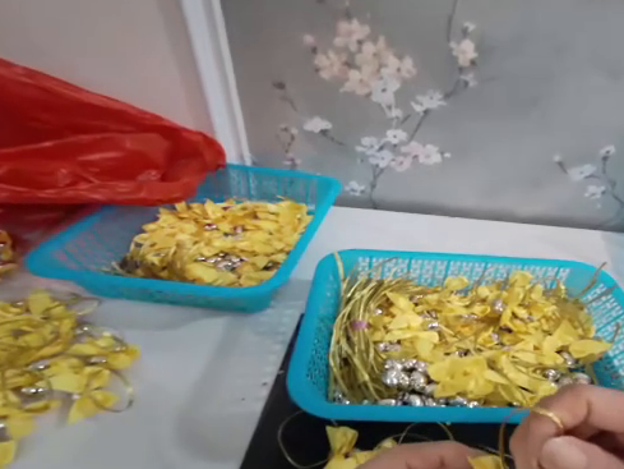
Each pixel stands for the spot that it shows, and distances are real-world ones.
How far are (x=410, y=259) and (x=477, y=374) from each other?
0.499 feet

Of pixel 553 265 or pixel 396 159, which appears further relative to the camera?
pixel 396 159

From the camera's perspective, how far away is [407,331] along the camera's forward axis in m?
0.334

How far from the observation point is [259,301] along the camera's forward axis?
1.251 feet

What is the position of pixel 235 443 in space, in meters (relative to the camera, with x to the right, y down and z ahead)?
(-0.052, 0.187, 0.275)

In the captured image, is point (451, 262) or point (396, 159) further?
point (396, 159)

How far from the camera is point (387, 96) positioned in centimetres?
47.8

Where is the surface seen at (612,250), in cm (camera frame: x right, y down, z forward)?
(40.9, 2.3, 48.0)

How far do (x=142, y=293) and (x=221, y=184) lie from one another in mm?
245

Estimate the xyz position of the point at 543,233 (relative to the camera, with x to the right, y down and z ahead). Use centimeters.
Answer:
(32.7, -0.6, 52.6)

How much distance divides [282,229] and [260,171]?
0.120m

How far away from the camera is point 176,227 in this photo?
19.88 inches

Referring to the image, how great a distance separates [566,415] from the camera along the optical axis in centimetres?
13.1

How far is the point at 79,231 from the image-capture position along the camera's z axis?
1.413 feet

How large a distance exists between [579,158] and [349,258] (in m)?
0.352

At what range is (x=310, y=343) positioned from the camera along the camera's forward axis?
11.28 inches

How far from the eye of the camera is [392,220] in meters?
0.552

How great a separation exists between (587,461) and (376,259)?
28.0 centimetres

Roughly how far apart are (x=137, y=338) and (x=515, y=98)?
1.618ft

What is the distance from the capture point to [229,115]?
541 millimetres
